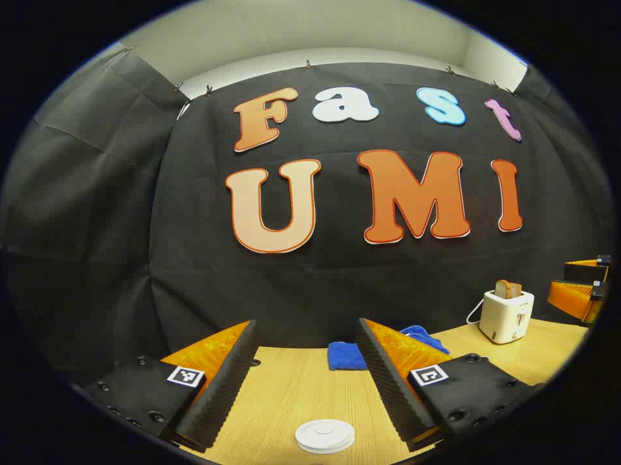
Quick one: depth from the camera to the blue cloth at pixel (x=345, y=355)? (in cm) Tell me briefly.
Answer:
49.7 cm, roughly.
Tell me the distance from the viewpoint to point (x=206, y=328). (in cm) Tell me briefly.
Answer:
Roughly 61.4 cm.
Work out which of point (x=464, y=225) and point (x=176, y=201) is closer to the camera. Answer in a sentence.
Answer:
Point (x=464, y=225) is nearer the lens.
